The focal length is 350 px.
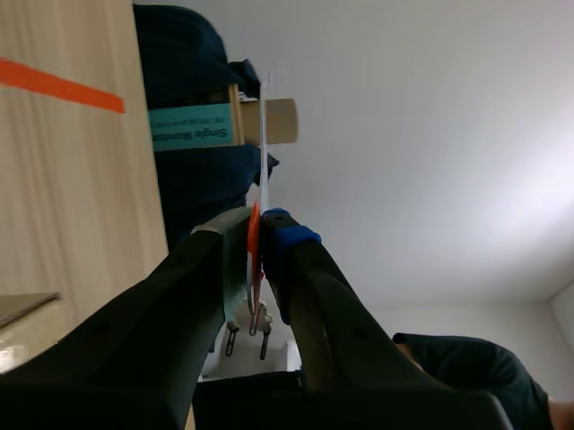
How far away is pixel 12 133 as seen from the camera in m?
0.27

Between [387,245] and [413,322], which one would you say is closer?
[387,245]

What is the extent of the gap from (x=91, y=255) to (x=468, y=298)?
2.17m

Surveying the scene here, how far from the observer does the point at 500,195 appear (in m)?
1.35

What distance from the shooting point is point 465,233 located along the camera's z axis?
155.5 centimetres

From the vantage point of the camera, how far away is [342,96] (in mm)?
1032

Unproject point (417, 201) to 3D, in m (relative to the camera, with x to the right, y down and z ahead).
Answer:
(0.496, -0.047, 1.391)

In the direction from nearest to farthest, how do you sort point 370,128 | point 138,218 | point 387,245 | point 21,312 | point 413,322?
1. point 21,312
2. point 138,218
3. point 370,128
4. point 387,245
5. point 413,322

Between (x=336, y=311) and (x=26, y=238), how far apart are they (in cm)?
29.7

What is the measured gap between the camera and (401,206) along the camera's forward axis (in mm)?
1419

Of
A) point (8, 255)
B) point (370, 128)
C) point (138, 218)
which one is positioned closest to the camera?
point (8, 255)

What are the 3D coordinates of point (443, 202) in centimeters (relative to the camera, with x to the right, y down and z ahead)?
(60.3, -4.0, 139.6)

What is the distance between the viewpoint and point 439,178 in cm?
129.1

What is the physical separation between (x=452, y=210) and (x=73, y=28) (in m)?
1.41

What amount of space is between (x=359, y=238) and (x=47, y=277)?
141.6 cm

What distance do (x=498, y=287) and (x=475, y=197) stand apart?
0.86m

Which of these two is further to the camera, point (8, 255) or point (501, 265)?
point (501, 265)

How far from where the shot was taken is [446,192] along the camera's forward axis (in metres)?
1.35

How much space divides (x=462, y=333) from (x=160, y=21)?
2.25 metres

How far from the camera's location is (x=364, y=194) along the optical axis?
1.37 m

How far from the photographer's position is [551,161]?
1.21 meters

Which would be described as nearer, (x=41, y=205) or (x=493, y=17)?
(x=41, y=205)

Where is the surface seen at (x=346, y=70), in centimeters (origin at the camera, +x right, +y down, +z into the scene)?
(15.0, -39.6, 96.8)
